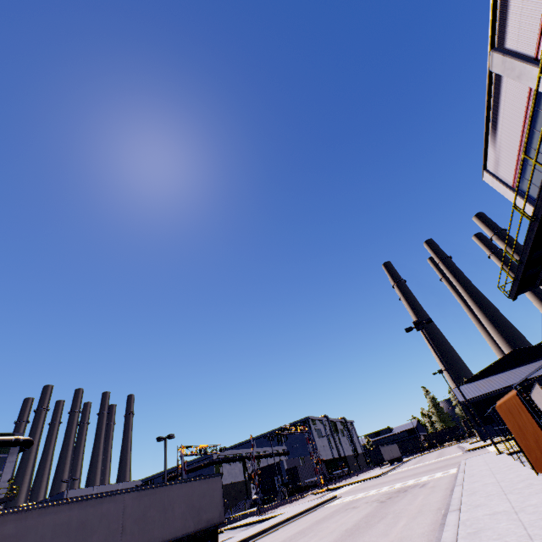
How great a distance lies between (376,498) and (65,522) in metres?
17.3

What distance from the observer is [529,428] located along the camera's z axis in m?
6.71

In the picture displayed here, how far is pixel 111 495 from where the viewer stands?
560 inches

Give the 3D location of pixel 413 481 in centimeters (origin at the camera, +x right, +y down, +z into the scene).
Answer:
(1081, 1594, 2053)

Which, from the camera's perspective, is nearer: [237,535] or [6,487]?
[237,535]

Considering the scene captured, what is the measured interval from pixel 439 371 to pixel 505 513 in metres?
42.0

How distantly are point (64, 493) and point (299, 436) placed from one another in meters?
67.1

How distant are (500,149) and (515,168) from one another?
1.42 meters

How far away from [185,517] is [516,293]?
24.6m

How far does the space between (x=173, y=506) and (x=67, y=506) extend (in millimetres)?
6117

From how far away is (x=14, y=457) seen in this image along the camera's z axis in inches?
1346

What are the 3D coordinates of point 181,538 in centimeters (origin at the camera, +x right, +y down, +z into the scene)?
(-523, 1565, 1588)

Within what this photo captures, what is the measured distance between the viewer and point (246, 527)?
26.0 m

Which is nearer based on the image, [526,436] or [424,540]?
[424,540]

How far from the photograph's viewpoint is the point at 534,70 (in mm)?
11242

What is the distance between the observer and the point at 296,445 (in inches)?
3046

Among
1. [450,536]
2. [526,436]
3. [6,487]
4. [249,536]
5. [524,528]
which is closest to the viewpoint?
[524,528]

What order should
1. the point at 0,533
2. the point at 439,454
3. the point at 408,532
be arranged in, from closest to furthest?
the point at 408,532
the point at 0,533
the point at 439,454

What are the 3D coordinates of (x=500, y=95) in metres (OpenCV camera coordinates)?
(11.77, -9.03, 13.92)

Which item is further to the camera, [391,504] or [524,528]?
[391,504]

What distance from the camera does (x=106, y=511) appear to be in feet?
45.1

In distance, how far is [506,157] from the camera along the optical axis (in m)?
16.1

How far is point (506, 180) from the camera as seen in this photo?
17.3 metres
